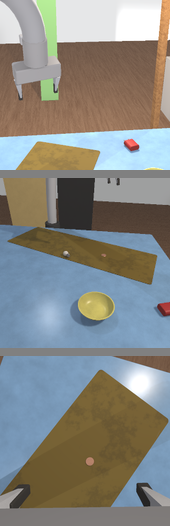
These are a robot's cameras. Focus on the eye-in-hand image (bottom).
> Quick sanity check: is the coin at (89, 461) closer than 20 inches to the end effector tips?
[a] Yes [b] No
[a]
